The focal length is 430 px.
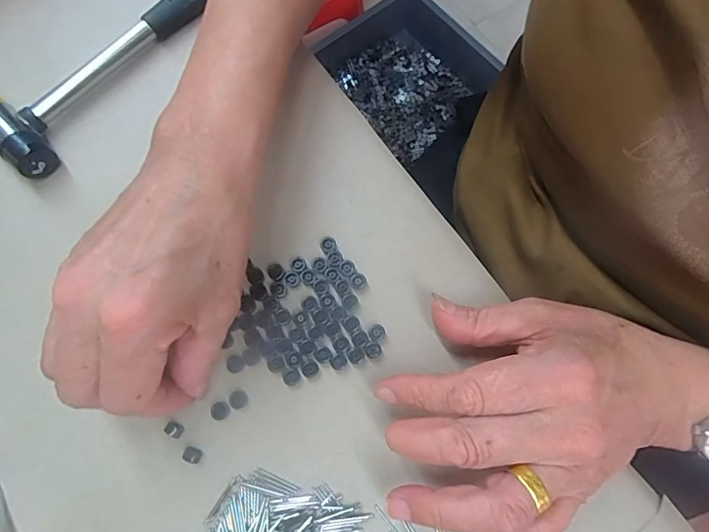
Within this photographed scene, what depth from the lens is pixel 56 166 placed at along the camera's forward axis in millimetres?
271

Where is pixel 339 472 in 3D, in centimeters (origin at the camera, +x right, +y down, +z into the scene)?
(-0.8, 10.6, 22.3)

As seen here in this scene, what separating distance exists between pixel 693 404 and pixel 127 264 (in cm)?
26.2

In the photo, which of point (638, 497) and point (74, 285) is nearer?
point (74, 285)

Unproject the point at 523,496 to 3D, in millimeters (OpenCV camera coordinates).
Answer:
(67, 91, 170)

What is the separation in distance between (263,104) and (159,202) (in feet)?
0.225

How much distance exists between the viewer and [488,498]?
0.172 metres

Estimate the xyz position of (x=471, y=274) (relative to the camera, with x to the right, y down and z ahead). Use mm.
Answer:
(68, 5, 250)

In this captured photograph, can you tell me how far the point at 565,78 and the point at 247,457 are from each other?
24.1cm

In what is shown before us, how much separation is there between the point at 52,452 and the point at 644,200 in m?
0.317

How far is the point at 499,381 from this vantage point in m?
0.181

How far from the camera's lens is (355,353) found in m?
0.235

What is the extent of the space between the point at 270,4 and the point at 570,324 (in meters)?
0.217

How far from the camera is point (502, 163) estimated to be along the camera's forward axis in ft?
0.965

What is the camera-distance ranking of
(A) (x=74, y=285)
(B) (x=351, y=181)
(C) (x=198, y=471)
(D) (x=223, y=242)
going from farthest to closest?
(B) (x=351, y=181), (C) (x=198, y=471), (D) (x=223, y=242), (A) (x=74, y=285)

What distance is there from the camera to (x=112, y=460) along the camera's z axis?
8.86 inches

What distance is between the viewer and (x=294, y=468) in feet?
0.732

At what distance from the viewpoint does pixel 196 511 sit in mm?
218

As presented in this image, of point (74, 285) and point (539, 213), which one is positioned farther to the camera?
point (539, 213)

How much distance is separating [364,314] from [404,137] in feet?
2.836

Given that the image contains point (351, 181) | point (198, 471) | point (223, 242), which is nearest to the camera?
point (223, 242)

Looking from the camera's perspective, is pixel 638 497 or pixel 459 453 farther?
pixel 638 497

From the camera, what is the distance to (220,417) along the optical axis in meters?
0.227
